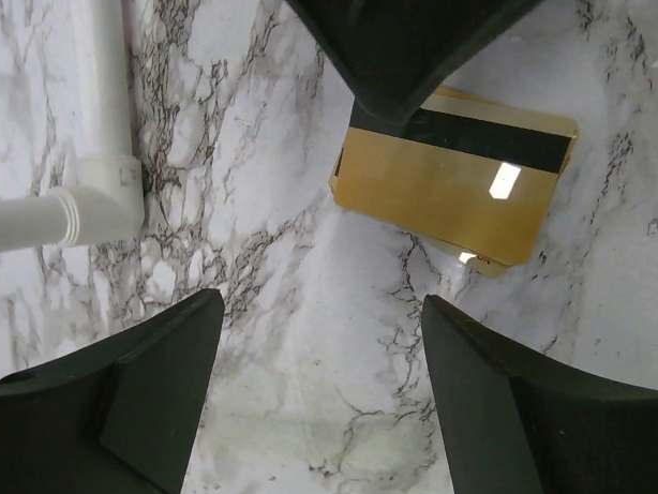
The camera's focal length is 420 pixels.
the surface at <480, 60> camera depth: 16 centimetres
viewer distance to the surface at <596, 180>: 14 centimetres
the surface at <106, 410> camera distance: 8 centimetres
depth to the surface at <292, 307>: 22 centimetres
more distant of the surface at <572, 394> / the surface at <522, 163>: The surface at <522, 163>
lens-to-surface at <535, 230> distance: 15 centimetres
the surface at <292, 307>–the surface at <106, 410> distance: 14 centimetres
